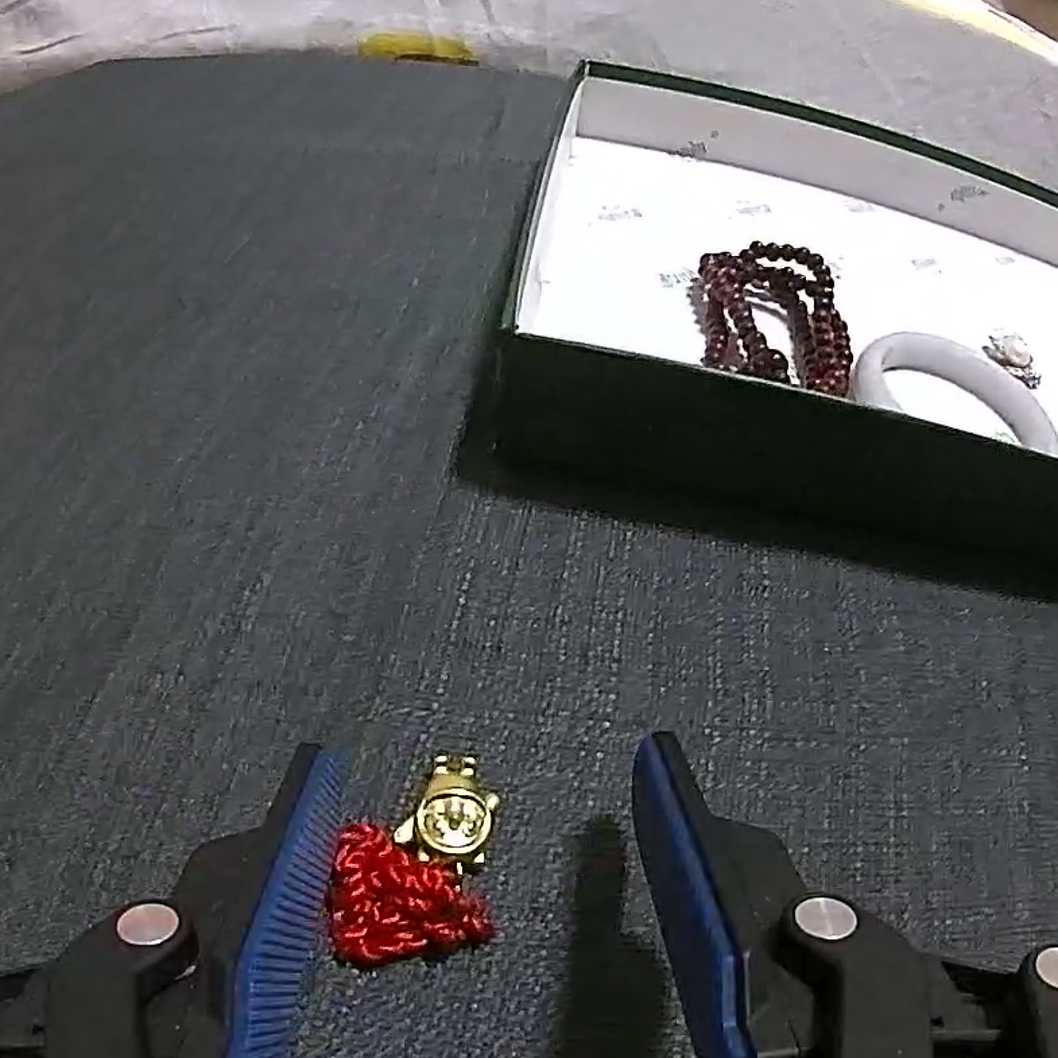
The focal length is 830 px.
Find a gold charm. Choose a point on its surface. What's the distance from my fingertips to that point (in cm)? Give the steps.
Where the fingertips would meet: pixel (486, 774), depth ~ 13.1 cm
Gold charm: pixel (450, 821), depth ~ 12.7 cm
Forward = object depth - fingertip depth = 12.7 - 13.1 = -0.4 cm
Right of the fingertips ~ -0.6 cm
Down from the fingertips ~ 0.7 cm
Straight-line distance = sqrt(forward**2 + right**2 + down**2) = sqrt((-0.4)**2 + (-0.6)**2 + 0.7**2) = 1.0 cm
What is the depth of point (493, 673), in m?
0.151
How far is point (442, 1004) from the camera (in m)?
0.112
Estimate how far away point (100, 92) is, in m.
0.376
